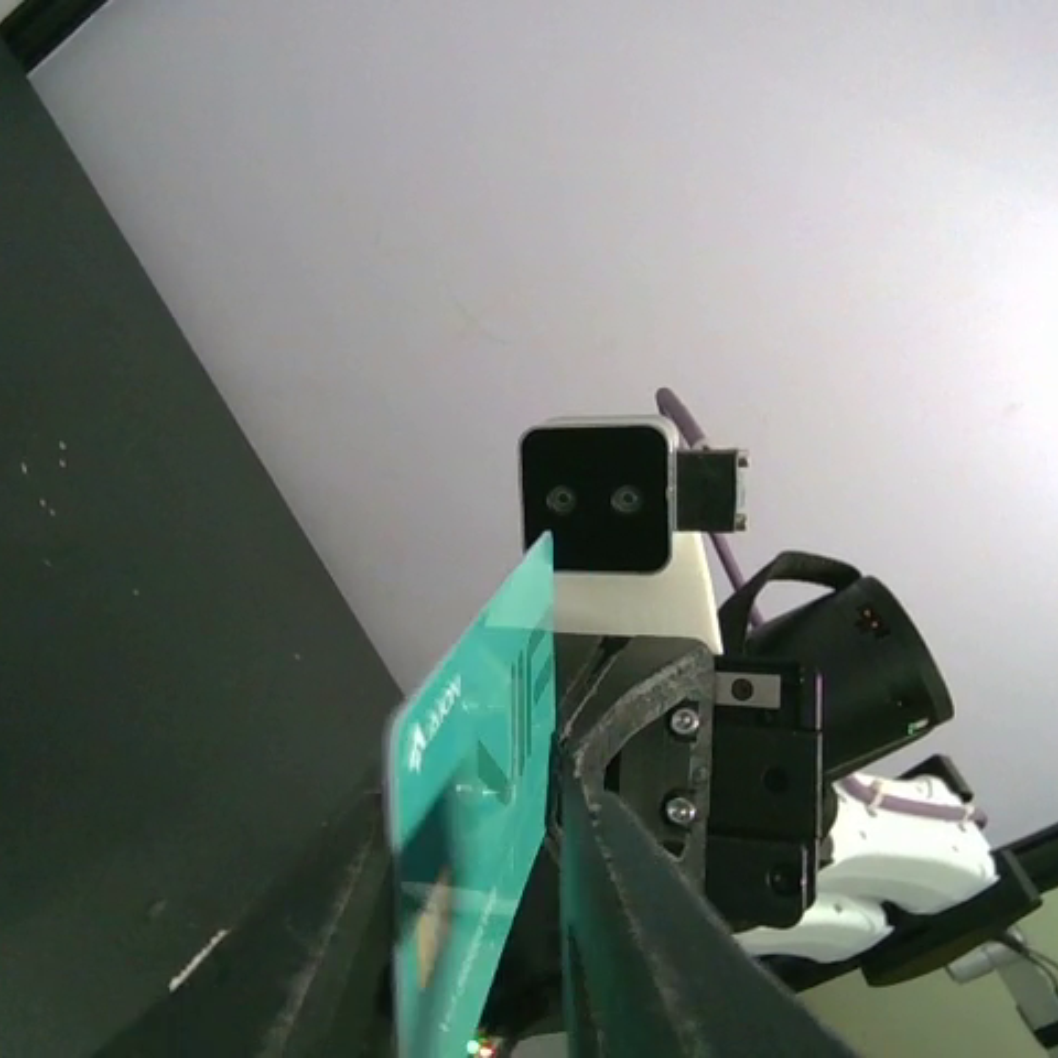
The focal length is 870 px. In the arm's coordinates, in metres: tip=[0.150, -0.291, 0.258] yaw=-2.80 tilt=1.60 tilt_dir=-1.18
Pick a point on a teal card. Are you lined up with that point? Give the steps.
Teal card: at (470, 739)
Where the gripper would land if it went straight down: (462, 847)
Error right in the image ~ -0.006 m
Error up in the image ~ 0.011 m
Image right, in the arm's axes = (cos(yaw), sin(yaw)) = (cos(-2.80), sin(-2.80)) = (-0.942, -0.335)
Image up, in the arm's axes = (-sin(yaw), cos(yaw)) = (0.335, -0.942)
Move = error right * image right + error up * image up = -0.006 * (-0.942, -0.335) + 0.011 * (0.335, -0.942) = (0.009, -0.008) m
Target = tip + move = (0.150, -0.291) + (0.009, -0.008) = (0.159, -0.299) m
Distance to move = sqrt(0.009**2 + (-0.008)**2) = 0.012 m
Lined up (within 0.02 m)? 0.012 < 0.02, so yes
